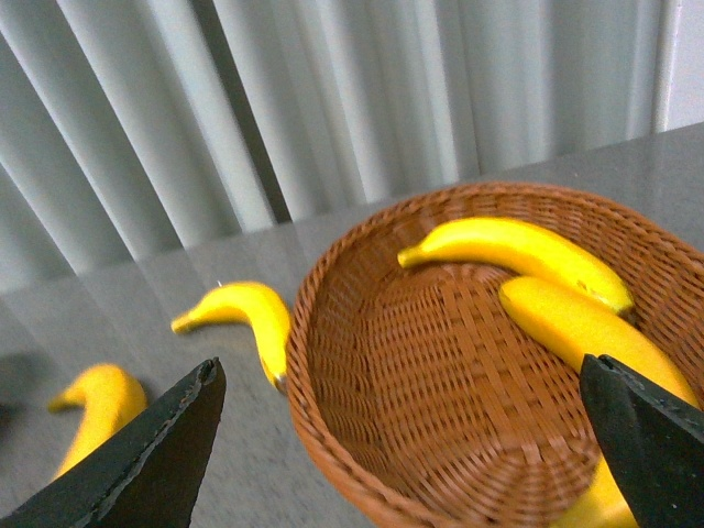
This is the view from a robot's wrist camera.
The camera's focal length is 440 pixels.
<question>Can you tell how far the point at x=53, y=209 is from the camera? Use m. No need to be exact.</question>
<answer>Approximately 0.64m</answer>
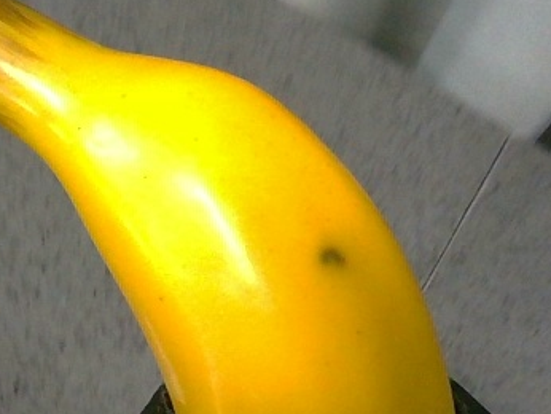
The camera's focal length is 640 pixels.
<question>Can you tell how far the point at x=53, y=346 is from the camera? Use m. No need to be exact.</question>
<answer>Approximately 0.22m</answer>
